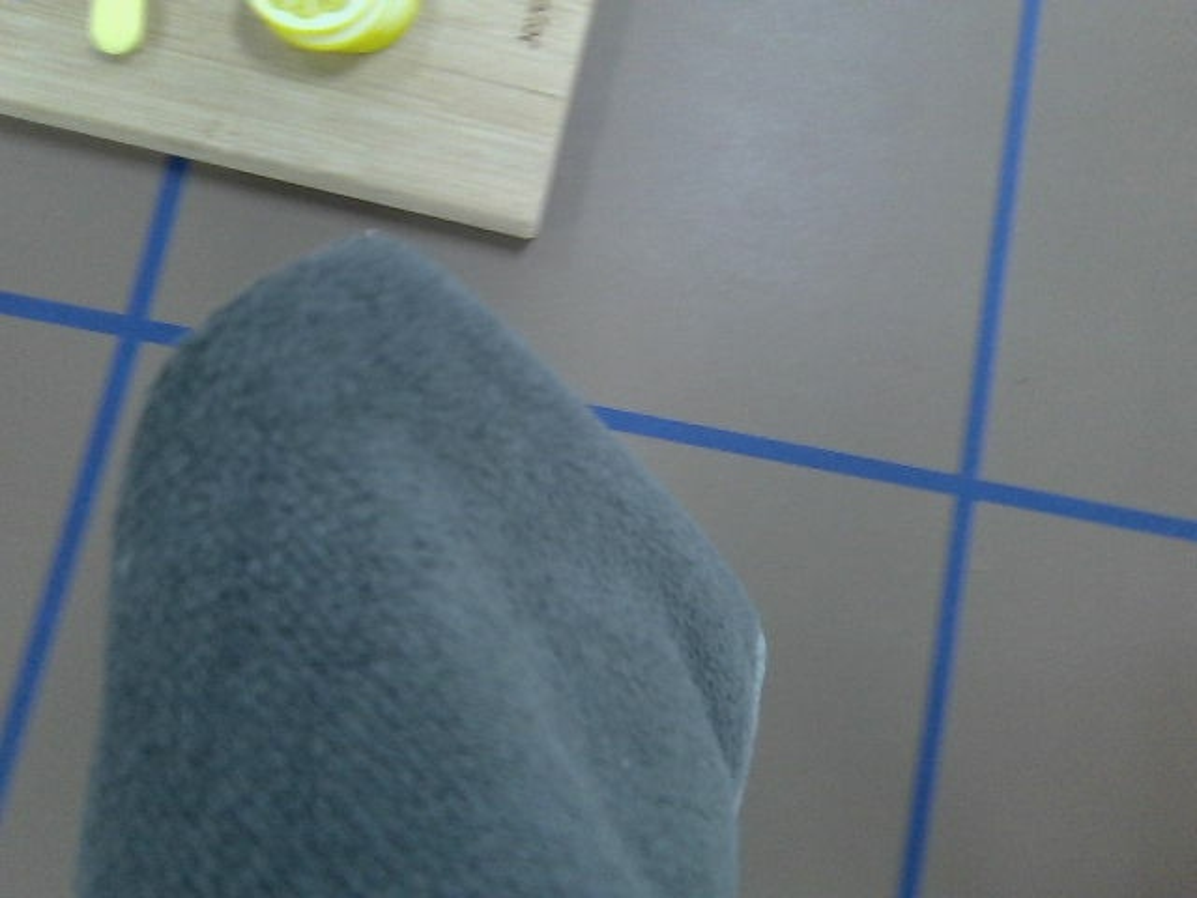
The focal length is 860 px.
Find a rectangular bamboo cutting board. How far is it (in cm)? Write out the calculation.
Location: (442, 122)
Edges: (27, 118), (565, 118)
Span in pixels = 565 − 27 = 538 px
Actual span ≈ 24.3 cm
Distance from the camera = focal length × actual span ÷ span in pixels = 860 × 24.3 ÷ 538 = 38.8 cm
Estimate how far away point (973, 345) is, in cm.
42.8
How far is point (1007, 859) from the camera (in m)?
0.41
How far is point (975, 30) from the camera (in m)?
0.45
